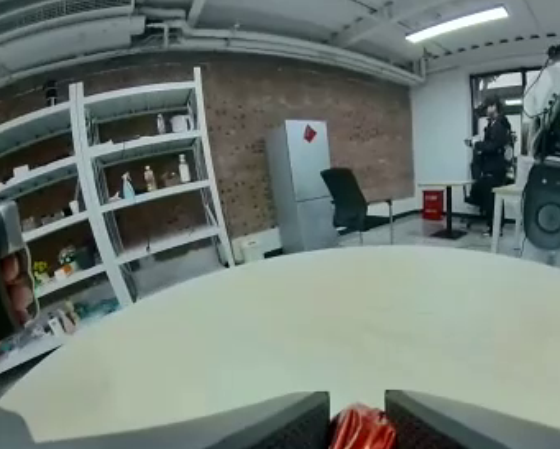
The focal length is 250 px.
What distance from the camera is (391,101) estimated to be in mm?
3954

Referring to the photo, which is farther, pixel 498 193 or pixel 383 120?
pixel 383 120

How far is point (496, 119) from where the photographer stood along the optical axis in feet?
7.048

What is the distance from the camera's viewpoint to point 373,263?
475 millimetres

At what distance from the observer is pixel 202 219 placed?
9.491 feet

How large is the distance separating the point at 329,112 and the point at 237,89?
1.329 meters

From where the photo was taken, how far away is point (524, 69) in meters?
2.382

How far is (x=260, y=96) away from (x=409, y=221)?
9.901 ft

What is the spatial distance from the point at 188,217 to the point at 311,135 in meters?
1.616

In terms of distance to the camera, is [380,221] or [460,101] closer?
[380,221]

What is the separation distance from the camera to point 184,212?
2802mm

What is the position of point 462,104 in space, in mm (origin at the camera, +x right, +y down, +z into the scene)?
(2921, -2223, 3327)

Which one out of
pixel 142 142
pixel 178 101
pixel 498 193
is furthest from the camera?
pixel 178 101

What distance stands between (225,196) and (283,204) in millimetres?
677

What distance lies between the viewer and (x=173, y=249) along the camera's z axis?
109.01 inches

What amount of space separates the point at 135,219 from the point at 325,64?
3.152 meters

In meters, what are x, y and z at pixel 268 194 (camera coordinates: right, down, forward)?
(-0.150, -0.375, 3.242)

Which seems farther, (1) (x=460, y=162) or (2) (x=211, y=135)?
(1) (x=460, y=162)

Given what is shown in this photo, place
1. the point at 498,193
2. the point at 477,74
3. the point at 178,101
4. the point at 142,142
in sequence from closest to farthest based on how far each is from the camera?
the point at 498,193, the point at 142,142, the point at 178,101, the point at 477,74

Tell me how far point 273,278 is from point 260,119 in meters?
2.948

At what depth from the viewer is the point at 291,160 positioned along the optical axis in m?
2.699

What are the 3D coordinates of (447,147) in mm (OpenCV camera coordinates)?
(2889, -1522, 3724)

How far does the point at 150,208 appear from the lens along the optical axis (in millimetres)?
2645
